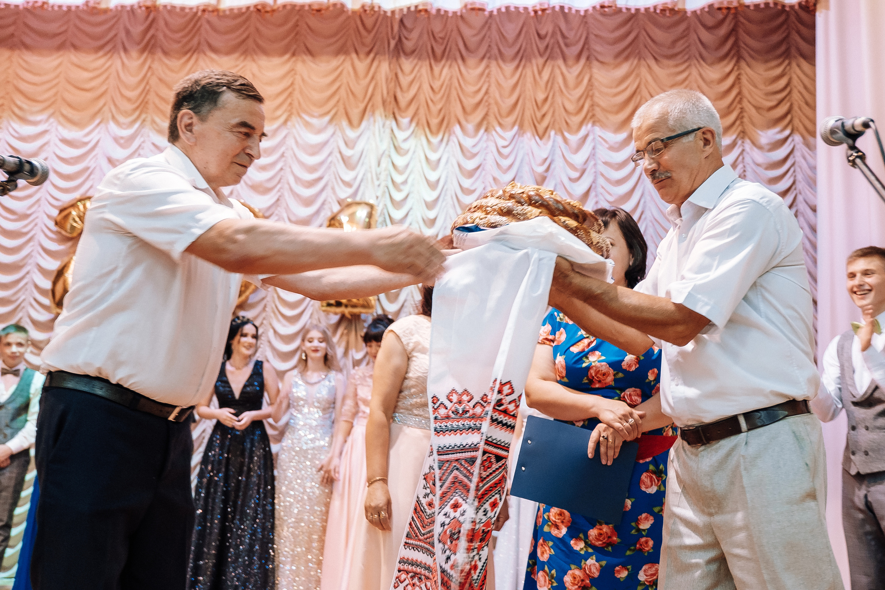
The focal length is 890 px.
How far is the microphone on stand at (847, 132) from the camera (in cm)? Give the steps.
Edges: (819, 128), (873, 128)
Physical size ≈ 8.9 cm
Size in the image = 873 − 819 = 54 px
Distance = focal length × physical size / size in the image = 890 × 8.9 / 54 = 146.7 cm
